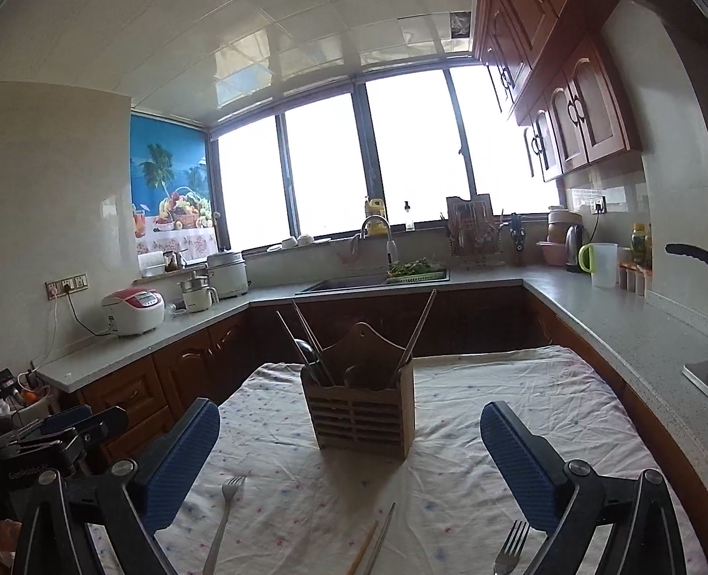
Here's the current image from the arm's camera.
| estimated depth of the surface at (479, 147) | 1.89m. |
| the surface at (153, 187) camera distance | 1.78m. |
| the surface at (130, 273) depth | 1.47m. |
| the surface at (406, 441) range from camera | 0.40m. |
| estimated depth of the surface at (243, 495) | 0.34m. |
| depth at the surface at (488, 348) | 1.37m. |
